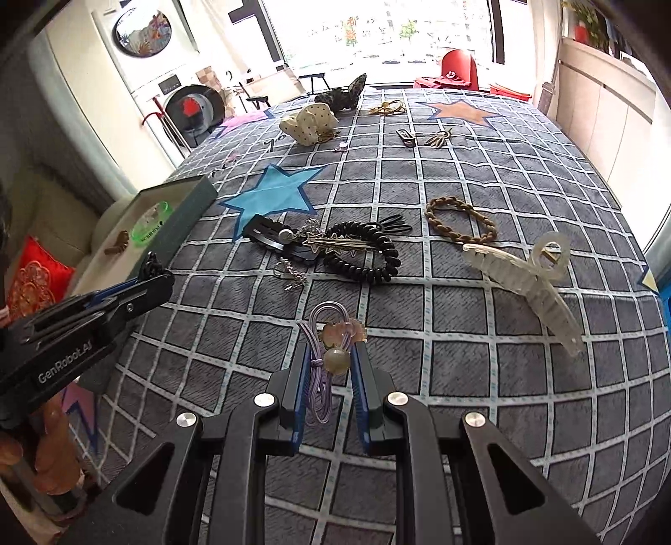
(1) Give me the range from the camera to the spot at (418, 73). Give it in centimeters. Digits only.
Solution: 141.1
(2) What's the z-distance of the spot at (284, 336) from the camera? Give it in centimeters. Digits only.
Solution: 17.1
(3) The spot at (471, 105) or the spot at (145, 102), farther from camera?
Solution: spot at (145, 102)
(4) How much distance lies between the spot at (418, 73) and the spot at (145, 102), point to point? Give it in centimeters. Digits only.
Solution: 195.7
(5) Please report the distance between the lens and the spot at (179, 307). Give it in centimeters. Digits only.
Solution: 21.3
